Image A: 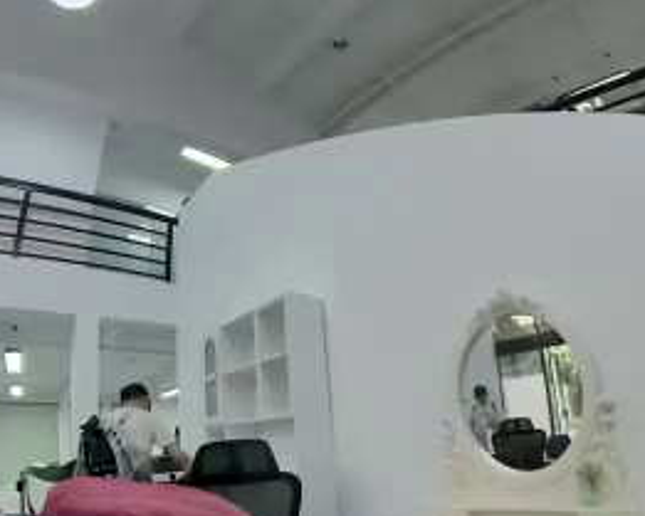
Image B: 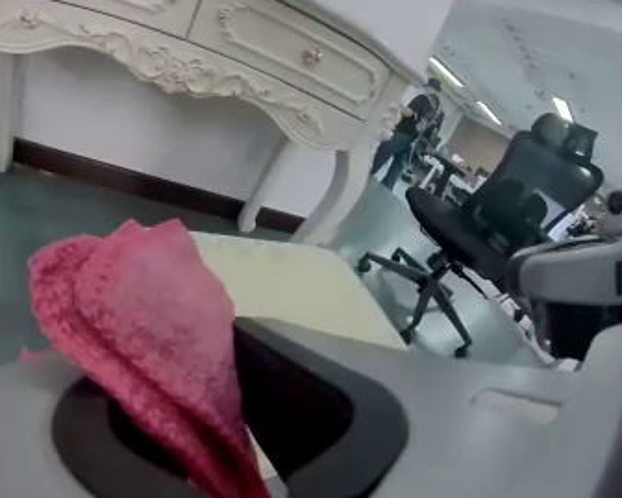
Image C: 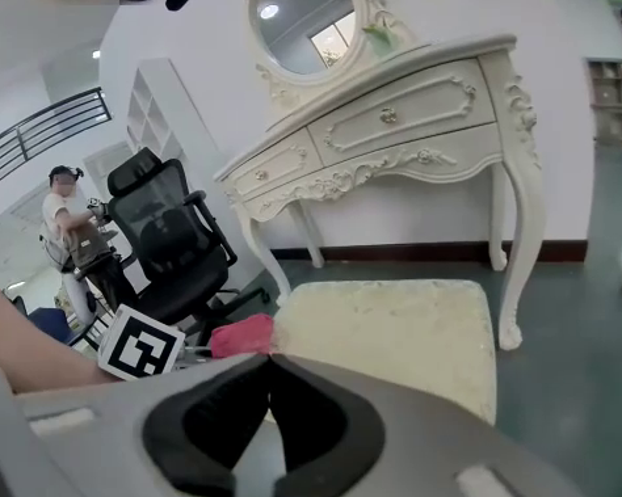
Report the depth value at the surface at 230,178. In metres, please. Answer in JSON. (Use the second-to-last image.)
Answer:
{"value_m": 1.02}
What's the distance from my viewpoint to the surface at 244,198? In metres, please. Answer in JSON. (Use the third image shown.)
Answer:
{"value_m": 0.72}
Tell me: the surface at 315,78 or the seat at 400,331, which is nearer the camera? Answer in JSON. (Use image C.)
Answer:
{"value": "seat at 400,331"}
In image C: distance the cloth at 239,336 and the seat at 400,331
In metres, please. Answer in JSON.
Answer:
{"value_m": 0.23}
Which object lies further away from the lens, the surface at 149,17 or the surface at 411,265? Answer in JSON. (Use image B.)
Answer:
{"value": "surface at 411,265"}
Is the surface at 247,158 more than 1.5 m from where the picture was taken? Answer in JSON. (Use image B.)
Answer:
{"value": false}
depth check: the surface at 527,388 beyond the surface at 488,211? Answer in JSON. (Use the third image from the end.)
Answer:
{"value": false}
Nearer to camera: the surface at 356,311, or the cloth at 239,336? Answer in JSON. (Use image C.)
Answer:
{"value": "cloth at 239,336"}
